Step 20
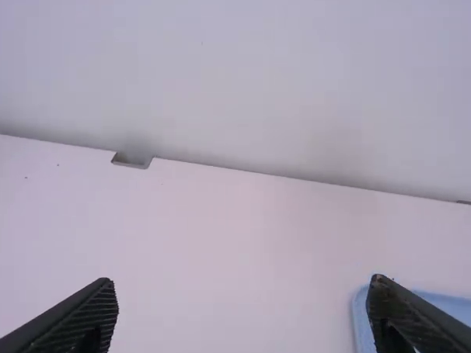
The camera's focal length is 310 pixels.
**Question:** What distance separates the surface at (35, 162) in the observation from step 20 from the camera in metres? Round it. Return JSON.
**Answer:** {"estimate_m": 0.50}

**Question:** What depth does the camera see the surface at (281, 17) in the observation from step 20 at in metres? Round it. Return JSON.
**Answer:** {"estimate_m": 0.37}

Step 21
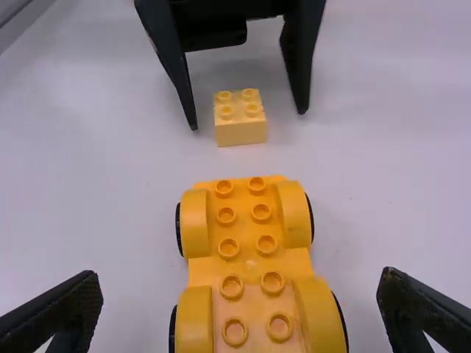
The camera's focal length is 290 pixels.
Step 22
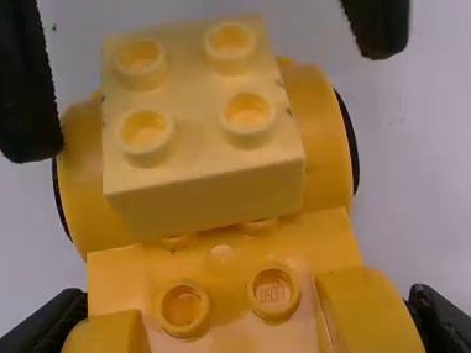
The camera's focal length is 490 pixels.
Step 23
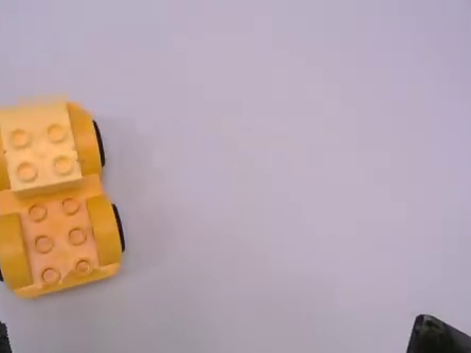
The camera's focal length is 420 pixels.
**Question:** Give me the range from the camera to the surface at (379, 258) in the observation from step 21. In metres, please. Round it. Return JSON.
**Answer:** {"estimate_m": 0.14}

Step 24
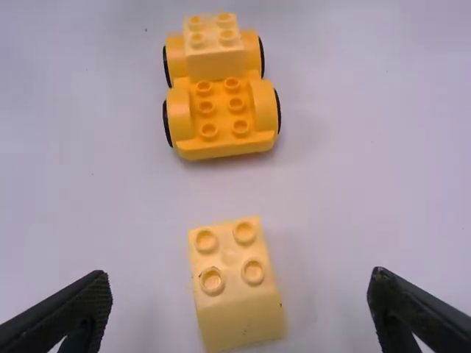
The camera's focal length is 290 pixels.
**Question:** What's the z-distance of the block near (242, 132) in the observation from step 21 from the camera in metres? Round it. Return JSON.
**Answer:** {"estimate_m": 0.18}

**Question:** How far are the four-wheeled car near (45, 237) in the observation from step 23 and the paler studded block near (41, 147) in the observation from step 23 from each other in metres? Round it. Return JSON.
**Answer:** {"estimate_m": 0.04}

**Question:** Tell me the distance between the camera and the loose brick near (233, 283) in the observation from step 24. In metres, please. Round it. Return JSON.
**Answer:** {"estimate_m": 0.11}

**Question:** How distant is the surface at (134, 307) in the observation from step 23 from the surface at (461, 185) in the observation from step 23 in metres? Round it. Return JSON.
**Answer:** {"estimate_m": 0.26}

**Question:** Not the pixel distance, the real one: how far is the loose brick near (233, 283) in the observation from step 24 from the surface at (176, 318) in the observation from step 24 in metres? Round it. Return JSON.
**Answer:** {"estimate_m": 0.03}

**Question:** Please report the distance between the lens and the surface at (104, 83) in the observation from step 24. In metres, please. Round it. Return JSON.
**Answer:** {"estimate_m": 0.20}

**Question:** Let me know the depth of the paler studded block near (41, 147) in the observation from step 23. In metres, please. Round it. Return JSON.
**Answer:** {"estimate_m": 0.19}

